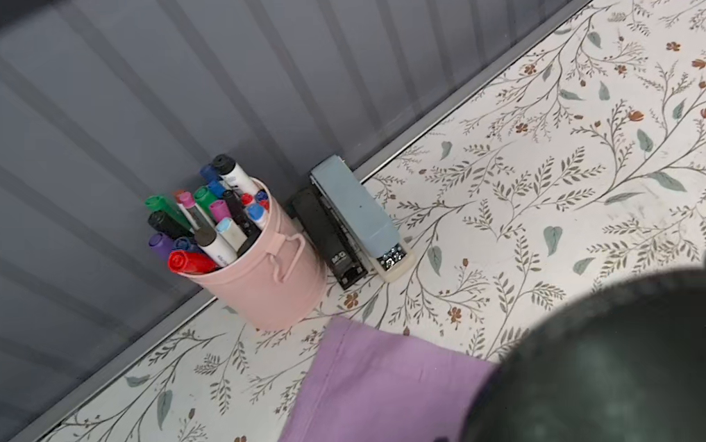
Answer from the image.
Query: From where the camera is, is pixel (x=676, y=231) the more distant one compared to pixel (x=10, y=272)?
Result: no
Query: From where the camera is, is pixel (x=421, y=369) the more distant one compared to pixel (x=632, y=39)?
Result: no
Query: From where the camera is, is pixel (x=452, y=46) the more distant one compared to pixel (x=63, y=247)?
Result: yes
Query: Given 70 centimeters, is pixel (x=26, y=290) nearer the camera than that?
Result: yes
